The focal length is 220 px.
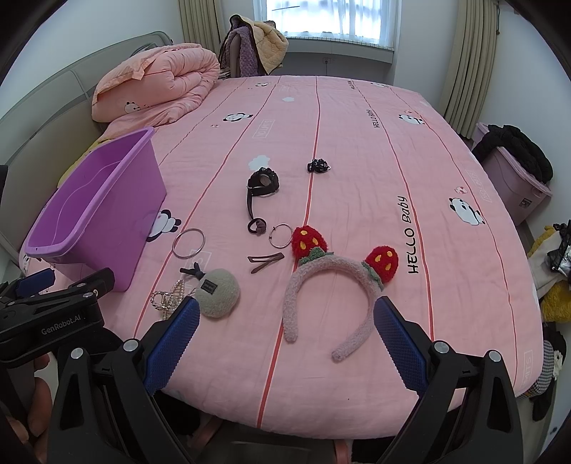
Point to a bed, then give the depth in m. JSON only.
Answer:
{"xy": [357, 150], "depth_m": 0.584}

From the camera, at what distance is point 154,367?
6.2 cm

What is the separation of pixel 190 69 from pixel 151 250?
1.131 m

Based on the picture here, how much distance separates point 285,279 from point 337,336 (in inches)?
4.87

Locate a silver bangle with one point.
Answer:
(189, 243)

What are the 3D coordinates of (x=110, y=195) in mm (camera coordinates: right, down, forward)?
(-299, -80, 274)

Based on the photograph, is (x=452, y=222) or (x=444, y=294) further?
(x=452, y=222)

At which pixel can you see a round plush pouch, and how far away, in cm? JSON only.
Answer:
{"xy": [218, 293], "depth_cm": 30.0}

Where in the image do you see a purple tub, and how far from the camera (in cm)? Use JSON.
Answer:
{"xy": [104, 203], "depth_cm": 26.0}

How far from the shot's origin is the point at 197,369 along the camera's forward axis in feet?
0.880

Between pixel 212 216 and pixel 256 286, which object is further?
pixel 212 216

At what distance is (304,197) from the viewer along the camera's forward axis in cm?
46.9

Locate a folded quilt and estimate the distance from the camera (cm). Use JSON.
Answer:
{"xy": [161, 82], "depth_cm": 68.8}

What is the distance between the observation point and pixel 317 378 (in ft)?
0.854

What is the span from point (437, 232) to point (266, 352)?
1.353 feet

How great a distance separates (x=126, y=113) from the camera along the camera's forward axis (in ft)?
2.516

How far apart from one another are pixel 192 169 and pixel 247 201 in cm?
25.8

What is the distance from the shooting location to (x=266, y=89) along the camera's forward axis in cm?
103.5

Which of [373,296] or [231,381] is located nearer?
[231,381]

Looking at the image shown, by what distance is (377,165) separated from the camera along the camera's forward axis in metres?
0.534

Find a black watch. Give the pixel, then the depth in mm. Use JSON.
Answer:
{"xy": [263, 182], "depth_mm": 494}

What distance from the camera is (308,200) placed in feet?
1.518

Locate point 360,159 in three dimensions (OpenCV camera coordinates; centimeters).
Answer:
(20.4, -23.5, 55.6)
